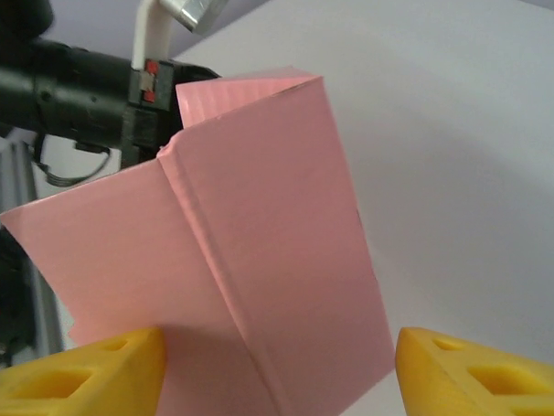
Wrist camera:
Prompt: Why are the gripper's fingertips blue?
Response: They aren't blue; the gripper's fingertips are yellow.

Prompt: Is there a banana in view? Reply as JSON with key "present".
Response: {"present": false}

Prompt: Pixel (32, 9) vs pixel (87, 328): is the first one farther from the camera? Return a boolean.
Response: true

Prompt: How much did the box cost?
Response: The photo can't show what the box cost.

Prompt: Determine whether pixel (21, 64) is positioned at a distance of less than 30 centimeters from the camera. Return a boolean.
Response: true

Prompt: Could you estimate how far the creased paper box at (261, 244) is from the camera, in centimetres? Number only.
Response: 9.3

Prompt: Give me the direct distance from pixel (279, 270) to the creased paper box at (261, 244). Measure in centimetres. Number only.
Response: 0.9

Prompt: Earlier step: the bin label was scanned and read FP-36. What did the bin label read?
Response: FP-36

